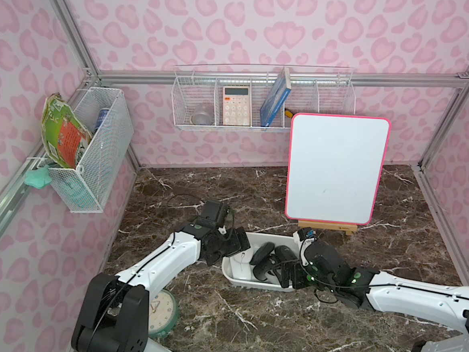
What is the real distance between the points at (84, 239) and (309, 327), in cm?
73.1
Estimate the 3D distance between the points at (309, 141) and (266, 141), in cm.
32.8
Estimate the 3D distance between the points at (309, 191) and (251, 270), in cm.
30.6
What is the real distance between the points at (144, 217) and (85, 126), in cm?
36.9
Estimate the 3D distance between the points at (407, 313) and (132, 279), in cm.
48.1
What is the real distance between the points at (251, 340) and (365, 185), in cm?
56.2
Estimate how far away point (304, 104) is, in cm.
106.2
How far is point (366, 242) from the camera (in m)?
1.004
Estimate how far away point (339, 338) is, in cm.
81.4
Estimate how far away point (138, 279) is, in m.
0.483
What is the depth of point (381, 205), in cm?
110.7
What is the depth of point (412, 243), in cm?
100.0
